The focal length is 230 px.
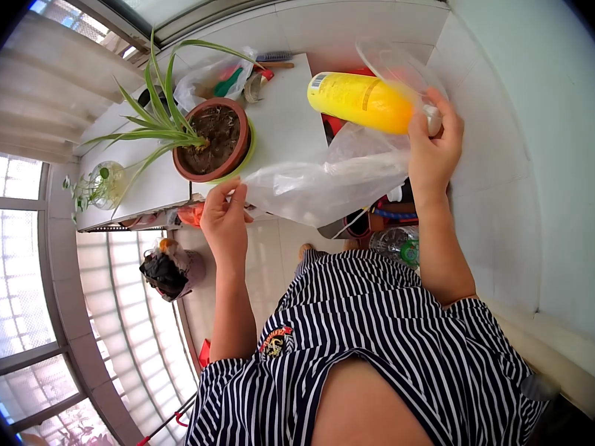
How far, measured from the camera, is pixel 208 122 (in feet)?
1.567

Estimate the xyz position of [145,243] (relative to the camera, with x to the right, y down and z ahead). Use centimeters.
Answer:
(-97.6, 12.3, 122.8)

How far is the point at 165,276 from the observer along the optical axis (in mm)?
1150

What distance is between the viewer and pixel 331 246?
4.241 feet

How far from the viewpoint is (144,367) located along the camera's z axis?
988 millimetres

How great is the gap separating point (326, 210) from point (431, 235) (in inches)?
6.61

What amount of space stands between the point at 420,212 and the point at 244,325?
31.1 cm

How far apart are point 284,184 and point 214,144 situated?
0.876 feet

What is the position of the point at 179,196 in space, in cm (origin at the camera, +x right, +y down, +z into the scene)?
(-34.2, -7.8, 59.4)

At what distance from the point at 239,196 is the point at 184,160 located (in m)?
0.257

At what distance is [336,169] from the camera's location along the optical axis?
28.8 centimetres

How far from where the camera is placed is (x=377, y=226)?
69.9cm

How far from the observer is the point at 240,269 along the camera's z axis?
324mm

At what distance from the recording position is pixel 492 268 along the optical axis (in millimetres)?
429

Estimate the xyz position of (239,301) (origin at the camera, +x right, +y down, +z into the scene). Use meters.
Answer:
(-0.089, 0.119, 0.325)

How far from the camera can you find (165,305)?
133.1cm
